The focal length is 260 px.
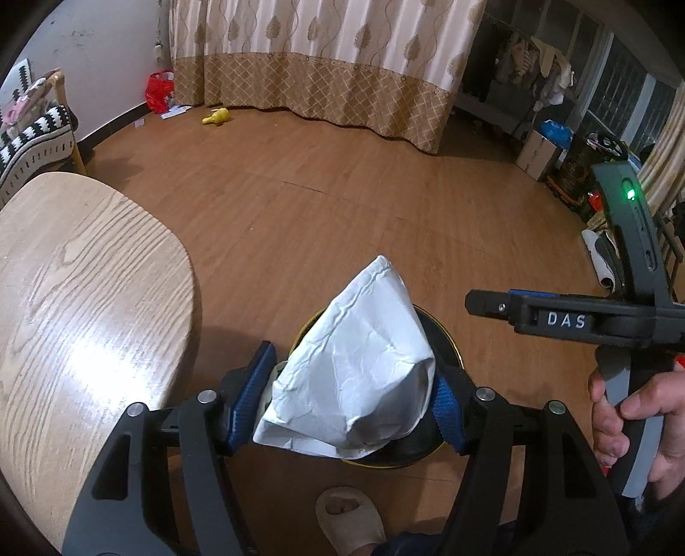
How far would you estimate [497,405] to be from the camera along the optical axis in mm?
62

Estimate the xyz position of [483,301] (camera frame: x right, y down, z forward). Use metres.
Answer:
(0.098, 0.017, 0.166)

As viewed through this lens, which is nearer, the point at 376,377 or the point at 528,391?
the point at 376,377

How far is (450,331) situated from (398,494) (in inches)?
17.49

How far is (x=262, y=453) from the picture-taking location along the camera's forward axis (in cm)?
41.4

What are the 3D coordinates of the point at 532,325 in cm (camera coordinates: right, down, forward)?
(10.1, 2.6, 11.2)

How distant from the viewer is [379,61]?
1047mm

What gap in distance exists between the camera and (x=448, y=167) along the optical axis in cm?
131.9

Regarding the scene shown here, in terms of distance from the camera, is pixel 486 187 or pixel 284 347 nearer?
pixel 284 347

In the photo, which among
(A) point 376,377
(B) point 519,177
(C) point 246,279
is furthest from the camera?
(B) point 519,177

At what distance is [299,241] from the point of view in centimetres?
75.9

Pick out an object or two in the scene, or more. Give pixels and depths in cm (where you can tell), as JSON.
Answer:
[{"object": "crumpled white paper bag", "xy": [355, 363], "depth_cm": 6.9}, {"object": "black trash bin", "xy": [445, 343], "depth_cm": 35.7}, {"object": "round wooden table", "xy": [78, 299]}, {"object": "red bag", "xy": [159, 90], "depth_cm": 120.3}]

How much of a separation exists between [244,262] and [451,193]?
38.24 inches

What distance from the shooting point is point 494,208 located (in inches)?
45.39

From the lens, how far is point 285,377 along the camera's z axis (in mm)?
74

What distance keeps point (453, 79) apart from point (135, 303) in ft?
4.915

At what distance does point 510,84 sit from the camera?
1505mm

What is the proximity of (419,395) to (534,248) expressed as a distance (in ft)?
4.377
